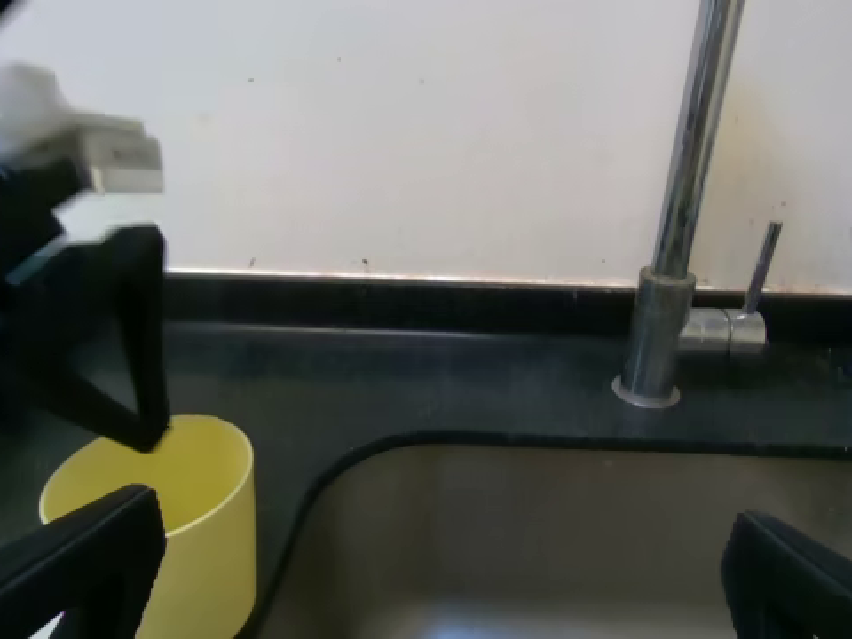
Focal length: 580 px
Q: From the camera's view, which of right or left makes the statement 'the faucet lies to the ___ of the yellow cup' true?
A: Right
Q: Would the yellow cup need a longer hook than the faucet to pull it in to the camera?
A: No
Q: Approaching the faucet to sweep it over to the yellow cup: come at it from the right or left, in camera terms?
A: Right
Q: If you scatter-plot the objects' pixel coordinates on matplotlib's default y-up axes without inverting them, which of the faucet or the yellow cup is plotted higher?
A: The yellow cup
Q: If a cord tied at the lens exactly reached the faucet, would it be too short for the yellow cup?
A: No
